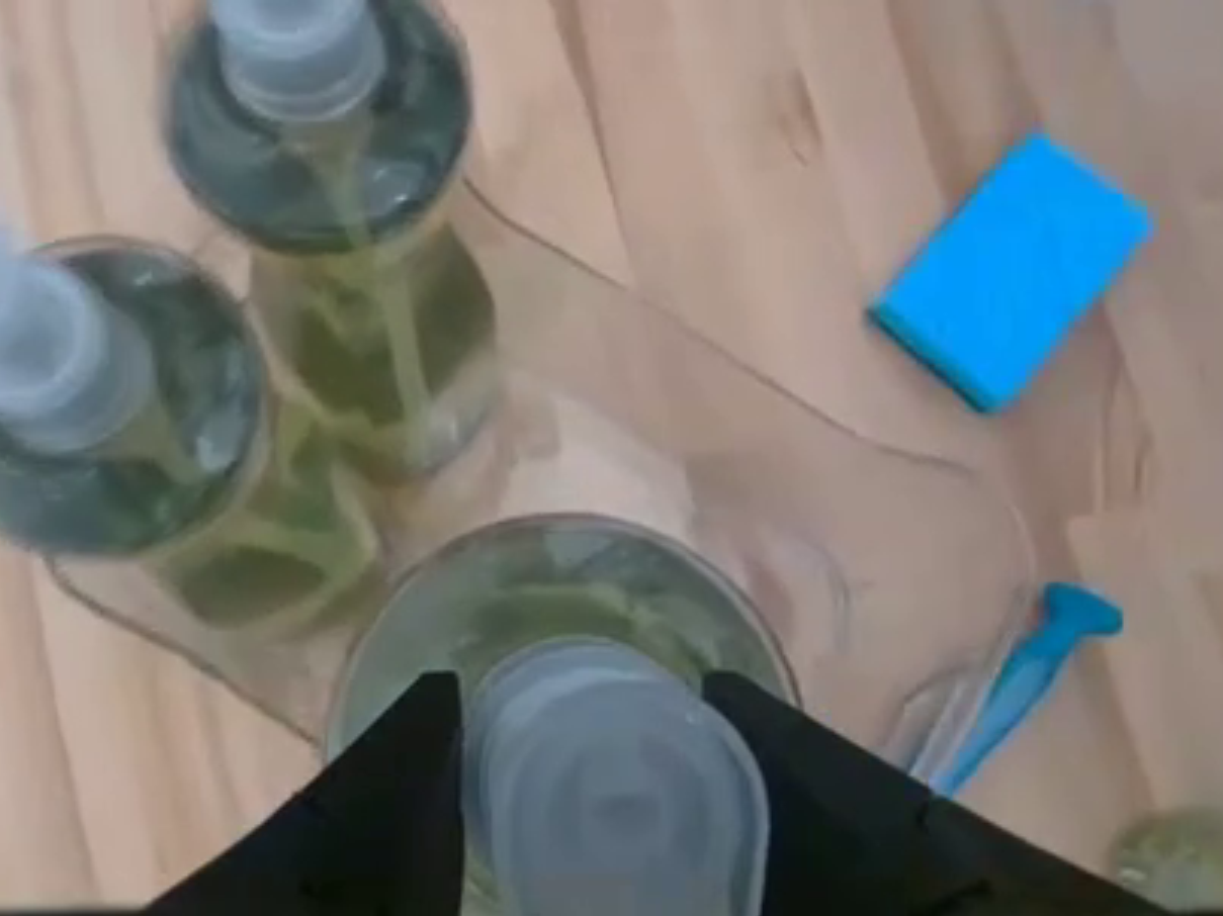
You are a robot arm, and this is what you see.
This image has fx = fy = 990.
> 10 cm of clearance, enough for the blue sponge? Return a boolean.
True
